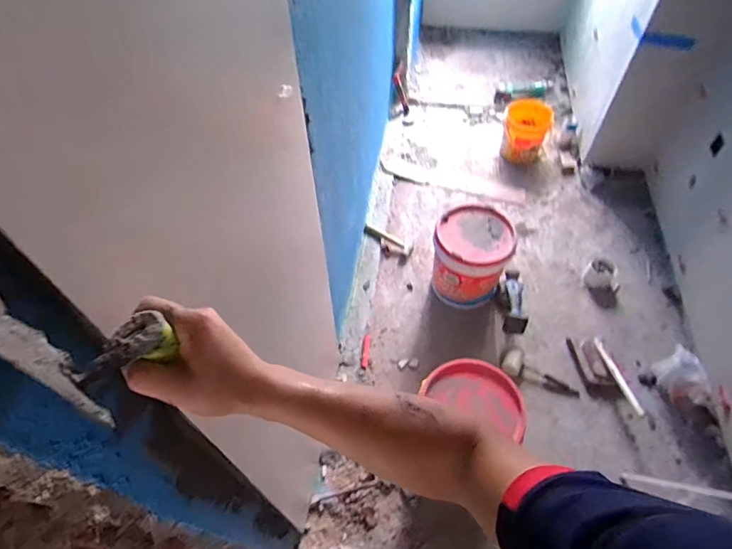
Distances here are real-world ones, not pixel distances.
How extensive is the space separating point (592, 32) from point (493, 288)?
4.643ft

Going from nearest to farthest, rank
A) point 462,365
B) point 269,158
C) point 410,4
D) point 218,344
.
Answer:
point 218,344, point 269,158, point 462,365, point 410,4

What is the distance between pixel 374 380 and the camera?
5.720 feet

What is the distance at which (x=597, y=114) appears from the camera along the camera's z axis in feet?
6.925

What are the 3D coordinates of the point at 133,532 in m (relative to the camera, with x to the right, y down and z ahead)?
(-0.263, 0.293, 0.511)

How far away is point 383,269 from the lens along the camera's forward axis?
1.995 meters

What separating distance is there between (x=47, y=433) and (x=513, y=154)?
232.9 cm

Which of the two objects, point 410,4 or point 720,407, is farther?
point 410,4

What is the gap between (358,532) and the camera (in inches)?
56.02

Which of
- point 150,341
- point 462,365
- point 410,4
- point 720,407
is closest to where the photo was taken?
point 150,341

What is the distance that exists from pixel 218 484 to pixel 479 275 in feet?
4.085

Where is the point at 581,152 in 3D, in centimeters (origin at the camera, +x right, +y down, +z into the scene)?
(110.2, -62.4, 230.9)

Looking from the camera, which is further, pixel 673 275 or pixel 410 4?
pixel 410 4

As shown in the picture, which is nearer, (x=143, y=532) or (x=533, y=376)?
(x=143, y=532)

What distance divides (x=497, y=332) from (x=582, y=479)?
1530 mm

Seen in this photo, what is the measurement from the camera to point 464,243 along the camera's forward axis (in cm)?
168.4

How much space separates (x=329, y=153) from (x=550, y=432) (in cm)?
121.2

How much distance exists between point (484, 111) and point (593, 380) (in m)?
1.609

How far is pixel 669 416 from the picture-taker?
1.637 meters

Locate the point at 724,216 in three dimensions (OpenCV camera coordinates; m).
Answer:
(1.362, -0.220, 1.716)

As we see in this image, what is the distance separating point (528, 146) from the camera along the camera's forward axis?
229.3cm

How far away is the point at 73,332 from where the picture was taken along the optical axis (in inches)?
13.21

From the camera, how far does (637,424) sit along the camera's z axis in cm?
164.7
